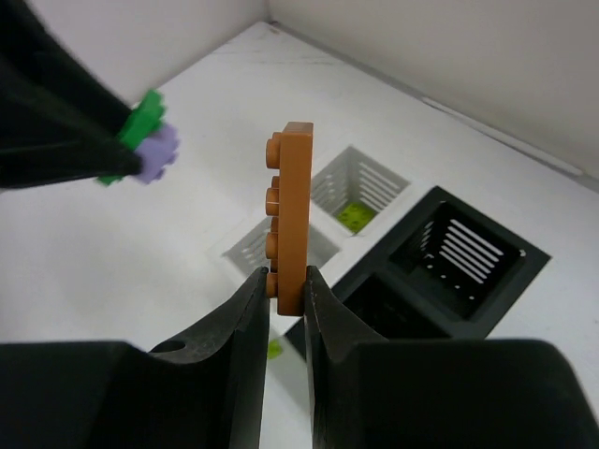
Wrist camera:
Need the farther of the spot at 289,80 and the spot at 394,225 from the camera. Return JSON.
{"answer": "spot at 289,80"}
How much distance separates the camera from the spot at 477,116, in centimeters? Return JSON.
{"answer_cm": 53.6}
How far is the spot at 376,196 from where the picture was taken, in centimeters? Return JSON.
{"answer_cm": 40.3}
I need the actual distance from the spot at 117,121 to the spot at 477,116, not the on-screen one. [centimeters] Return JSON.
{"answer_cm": 49.0}
